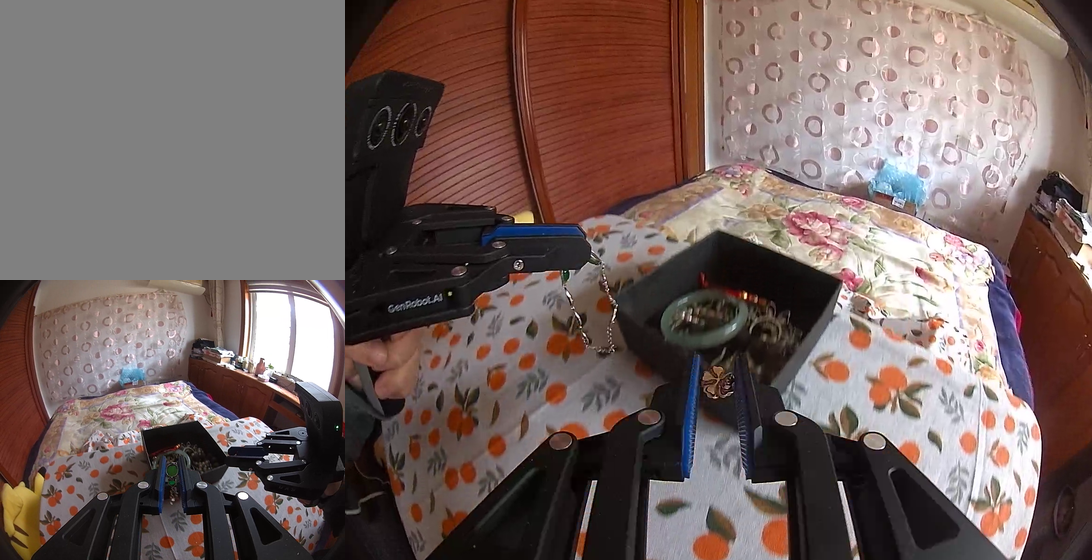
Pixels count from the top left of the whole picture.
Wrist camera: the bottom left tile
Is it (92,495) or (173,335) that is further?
(173,335)

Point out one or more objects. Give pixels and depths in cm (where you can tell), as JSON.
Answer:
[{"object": "orange-print cloth", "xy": [86, 474], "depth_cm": 22.4}, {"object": "black open box", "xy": [151, 437], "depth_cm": 26.8}, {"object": "wooden cabinet", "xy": [237, 385], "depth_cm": 136.5}, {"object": "yellow plush toy", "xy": [19, 513]}, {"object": "floral quilt", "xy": [129, 409], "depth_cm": 100.4}]

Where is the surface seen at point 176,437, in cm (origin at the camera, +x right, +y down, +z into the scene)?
(0.8, 2.4, 28.6)

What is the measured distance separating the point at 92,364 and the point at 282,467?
205.9 centimetres

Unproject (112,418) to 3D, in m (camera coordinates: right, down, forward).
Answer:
(-0.428, -0.056, 0.891)

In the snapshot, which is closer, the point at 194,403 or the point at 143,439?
the point at 143,439

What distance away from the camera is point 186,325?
5.483ft

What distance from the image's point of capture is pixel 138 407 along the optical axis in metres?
1.030

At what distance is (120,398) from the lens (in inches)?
45.19

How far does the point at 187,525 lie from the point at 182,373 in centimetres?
226.5

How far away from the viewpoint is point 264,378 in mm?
1066

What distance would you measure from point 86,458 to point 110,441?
36.8 cm

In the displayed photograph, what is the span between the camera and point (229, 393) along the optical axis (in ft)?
4.988

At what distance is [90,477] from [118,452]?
8.9cm

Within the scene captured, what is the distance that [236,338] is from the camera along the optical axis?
1.498 meters

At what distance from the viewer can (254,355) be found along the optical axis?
59.30 inches

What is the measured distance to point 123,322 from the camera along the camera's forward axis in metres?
1.316

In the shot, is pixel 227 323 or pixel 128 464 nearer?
pixel 128 464
